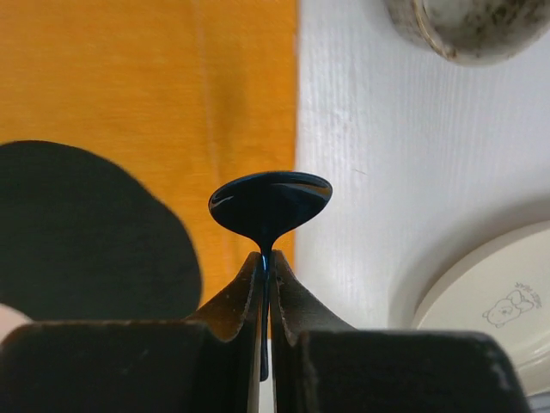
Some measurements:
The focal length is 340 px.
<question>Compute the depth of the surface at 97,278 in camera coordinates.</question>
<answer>The depth at the surface at 97,278 is 22.7 cm.</answer>
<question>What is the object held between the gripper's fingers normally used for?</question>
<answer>It is normally used for scooping, stirring or eating food.</answer>
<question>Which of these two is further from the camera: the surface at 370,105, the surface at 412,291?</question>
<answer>Given the surface at 370,105 and the surface at 412,291, the farther one from the lens is the surface at 412,291.</answer>
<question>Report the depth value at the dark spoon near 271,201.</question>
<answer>Relative to the camera, the dark spoon near 271,201 sits at a depth of 12.6 cm.</answer>
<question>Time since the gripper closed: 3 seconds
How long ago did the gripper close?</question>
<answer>The gripper closed 3 seconds ago.</answer>
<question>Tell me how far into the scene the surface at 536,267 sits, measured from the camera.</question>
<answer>The depth of the surface at 536,267 is 26.2 cm.</answer>
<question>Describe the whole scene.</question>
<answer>A black gripper holds a dark, shiny spoon above a white surface and an orange cloth with a large dark rounded shape on it. A pale dish with a small drawing is at the lower right, and part of a speckled round container is at the top right.</answer>
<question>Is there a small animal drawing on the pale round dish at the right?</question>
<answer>Yes, there is a small line drawing of an animal on it.</answer>
